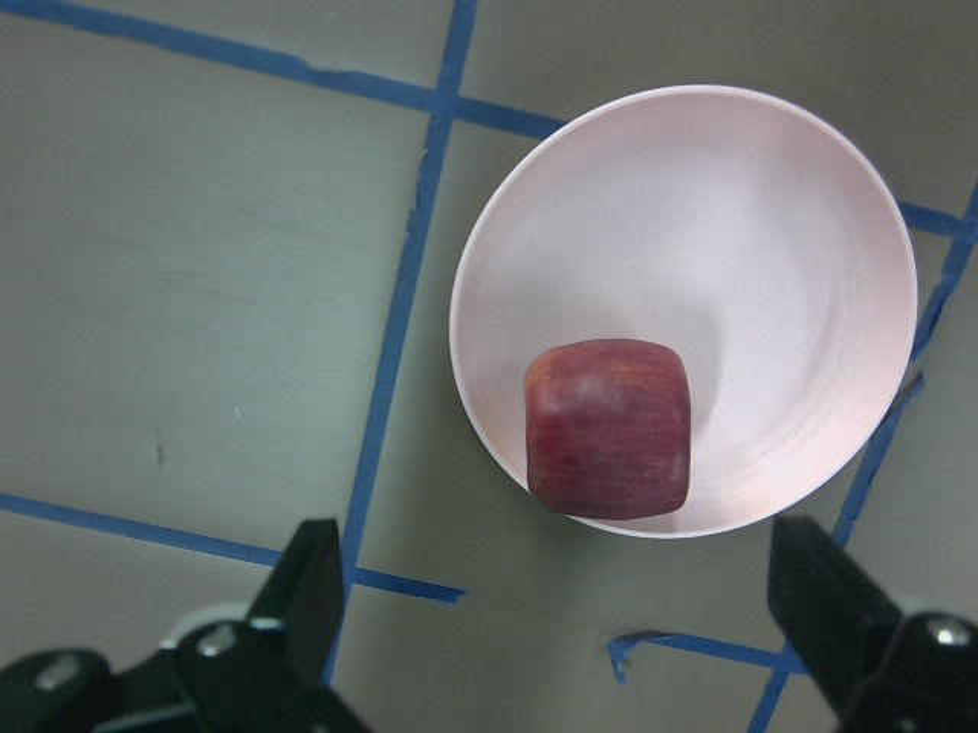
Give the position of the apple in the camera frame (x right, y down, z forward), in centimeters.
(3.9, 1.3, 26.6)
